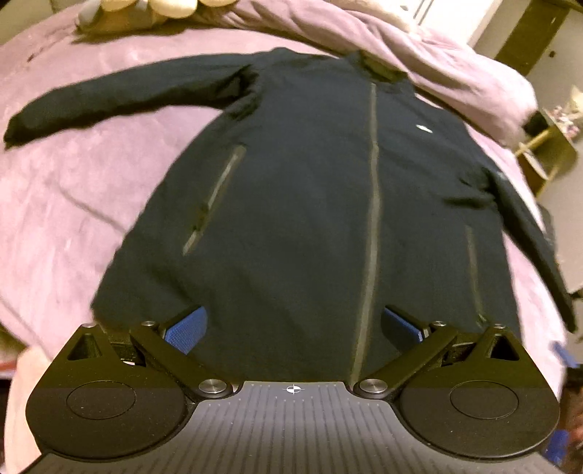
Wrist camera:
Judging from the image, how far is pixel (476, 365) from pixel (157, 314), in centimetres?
21.7 centimetres
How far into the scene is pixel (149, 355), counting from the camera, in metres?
0.073 metres
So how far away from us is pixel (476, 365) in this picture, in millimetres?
59 millimetres
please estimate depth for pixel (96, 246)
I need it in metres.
0.230 metres
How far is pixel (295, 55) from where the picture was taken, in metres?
0.475 metres
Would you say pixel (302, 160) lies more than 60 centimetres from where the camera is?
No
